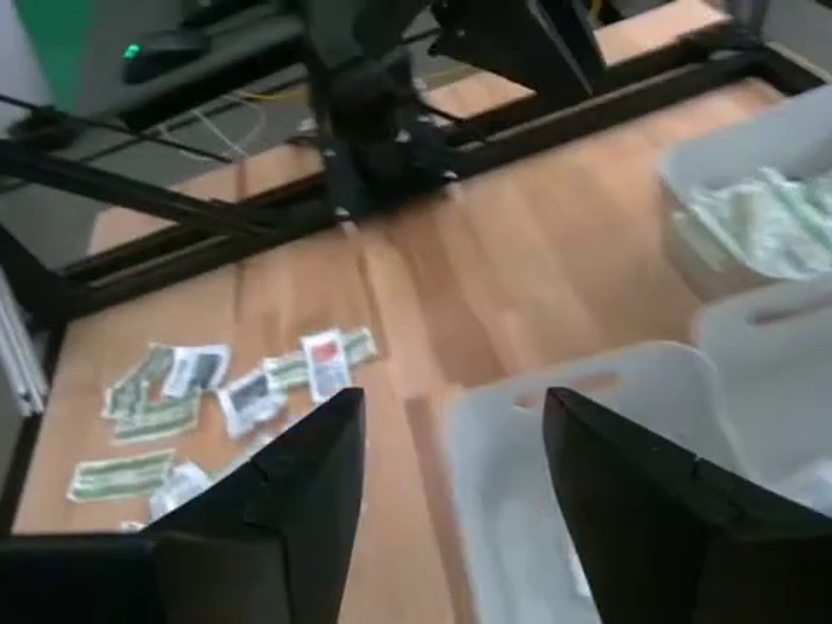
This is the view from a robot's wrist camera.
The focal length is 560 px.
Compared with the jaws, the small white packet near (323, 345) is off to the left.
To be level with the small white packet near (323, 345), the gripper must still advance 32.2 centimeters.
